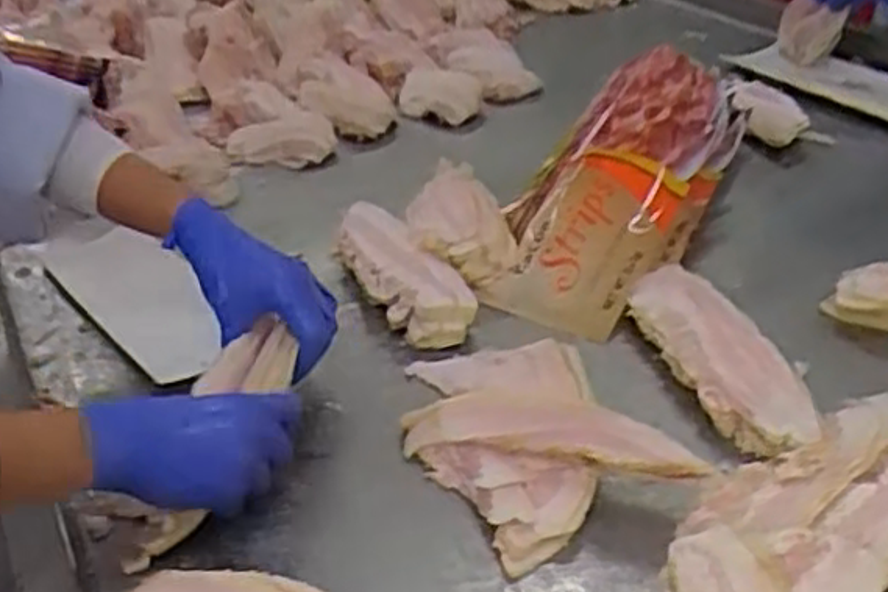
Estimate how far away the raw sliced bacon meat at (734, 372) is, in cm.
74.2
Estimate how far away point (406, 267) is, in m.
0.83
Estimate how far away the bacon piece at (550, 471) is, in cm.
68.7
